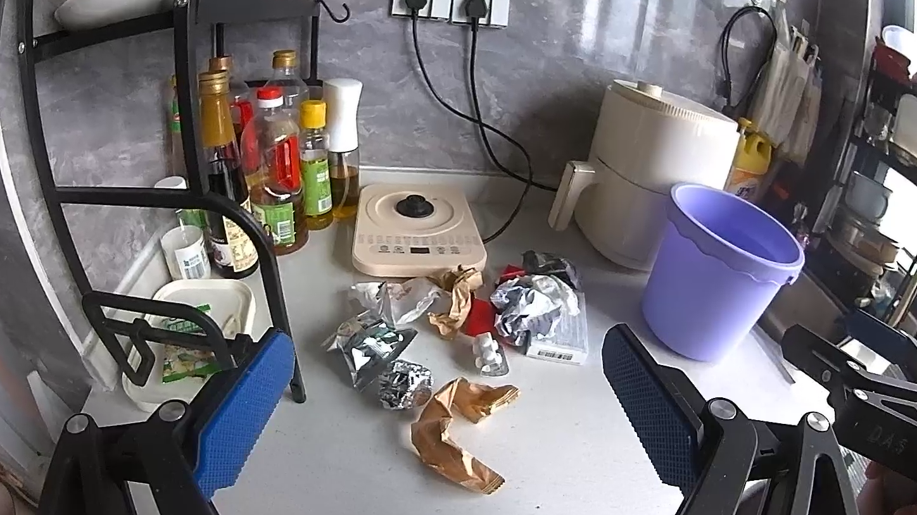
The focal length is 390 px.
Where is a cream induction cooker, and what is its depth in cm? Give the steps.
Location: (418, 228)
Edge pixels: (355, 230), (478, 230)
Size in the image = 478 − 355 = 123 px
Physical size ≈ 16.9 cm
Depth = focal length × physical size / size in the image = 390 × 16.9 / 123 = 53.6 cm
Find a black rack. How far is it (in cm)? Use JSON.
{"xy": [180, 5], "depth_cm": 14.6}
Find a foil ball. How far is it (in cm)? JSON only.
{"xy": [405, 383], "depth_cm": 30.1}
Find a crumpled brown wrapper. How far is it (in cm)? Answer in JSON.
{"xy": [435, 436], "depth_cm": 27.3}
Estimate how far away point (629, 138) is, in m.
0.48
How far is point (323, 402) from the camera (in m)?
0.31
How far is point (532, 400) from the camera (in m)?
0.34
